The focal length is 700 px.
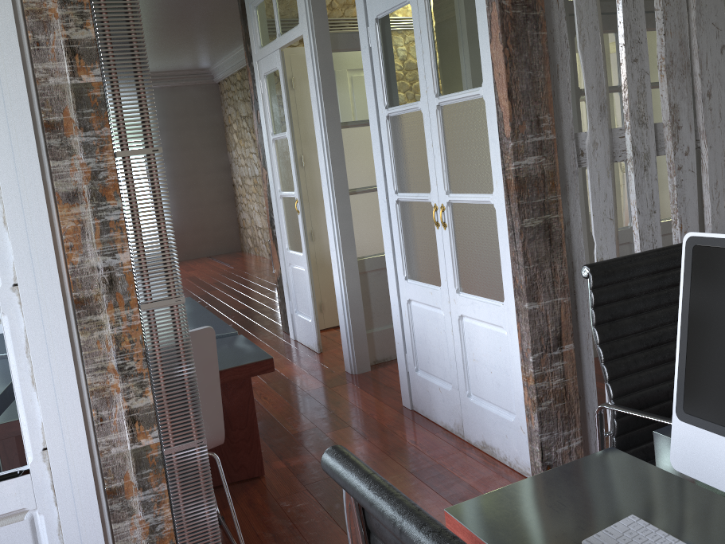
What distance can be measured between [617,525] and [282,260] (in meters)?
4.49

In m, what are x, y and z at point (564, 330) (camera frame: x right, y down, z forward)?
(0.67, 0.20, 2.35)

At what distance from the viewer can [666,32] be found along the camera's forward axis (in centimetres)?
246

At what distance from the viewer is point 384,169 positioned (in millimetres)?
3652

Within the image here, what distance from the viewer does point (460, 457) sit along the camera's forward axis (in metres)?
3.24

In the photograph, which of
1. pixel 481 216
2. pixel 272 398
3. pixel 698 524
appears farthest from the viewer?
pixel 272 398

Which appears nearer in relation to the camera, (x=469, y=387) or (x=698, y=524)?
(x=698, y=524)

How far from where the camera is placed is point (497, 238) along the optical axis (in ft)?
9.40

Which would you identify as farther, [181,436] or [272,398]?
[272,398]

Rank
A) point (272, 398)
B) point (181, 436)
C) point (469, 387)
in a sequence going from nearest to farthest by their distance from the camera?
point (181, 436) → point (469, 387) → point (272, 398)

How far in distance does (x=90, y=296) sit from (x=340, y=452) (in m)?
1.09

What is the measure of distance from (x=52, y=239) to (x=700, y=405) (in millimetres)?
1506

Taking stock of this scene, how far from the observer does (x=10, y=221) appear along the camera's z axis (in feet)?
5.68

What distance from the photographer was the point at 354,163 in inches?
179

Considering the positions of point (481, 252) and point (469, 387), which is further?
point (469, 387)

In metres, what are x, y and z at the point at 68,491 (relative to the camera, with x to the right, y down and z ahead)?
(-0.76, 0.56, 1.86)

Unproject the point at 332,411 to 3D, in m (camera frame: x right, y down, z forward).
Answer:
(-0.17, 0.78, 4.01)

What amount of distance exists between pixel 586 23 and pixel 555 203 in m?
0.63

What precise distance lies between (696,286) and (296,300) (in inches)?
174

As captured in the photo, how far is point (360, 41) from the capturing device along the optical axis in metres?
3.61

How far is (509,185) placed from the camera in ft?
7.35

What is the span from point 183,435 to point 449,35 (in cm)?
192

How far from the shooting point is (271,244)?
19.2ft
